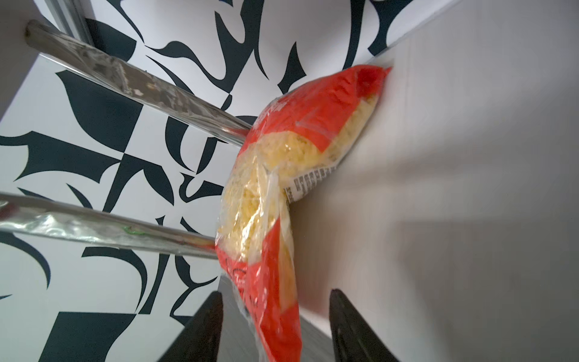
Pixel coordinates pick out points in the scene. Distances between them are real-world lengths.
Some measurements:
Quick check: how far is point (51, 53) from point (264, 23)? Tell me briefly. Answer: The distance separating point (51, 53) and point (264, 23) is roughly 24.6 cm.
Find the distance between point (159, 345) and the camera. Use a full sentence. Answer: From where the picture was taken, point (159, 345) is about 48.4 cm away.
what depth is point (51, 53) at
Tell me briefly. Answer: The range from the camera to point (51, 53) is 20.8 cm.
